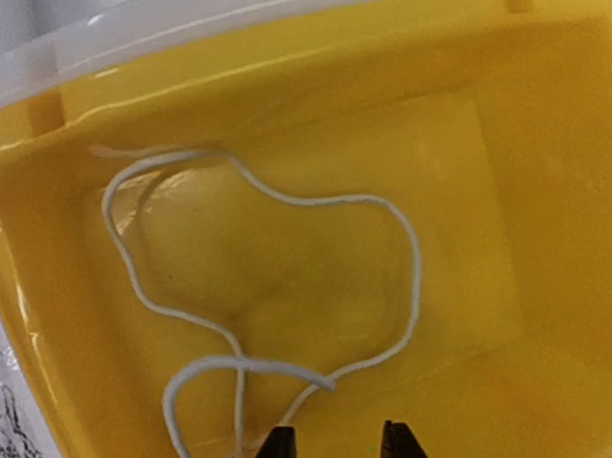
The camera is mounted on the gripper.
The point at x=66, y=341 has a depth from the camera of 11.7 centimeters.
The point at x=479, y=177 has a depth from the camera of 15.7 centimeters.
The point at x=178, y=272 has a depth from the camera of 15.0 centimeters.
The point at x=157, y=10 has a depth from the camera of 14.3 centimeters.
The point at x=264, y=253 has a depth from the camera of 15.2 centimeters.
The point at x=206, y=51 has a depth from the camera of 7.2 centimeters.
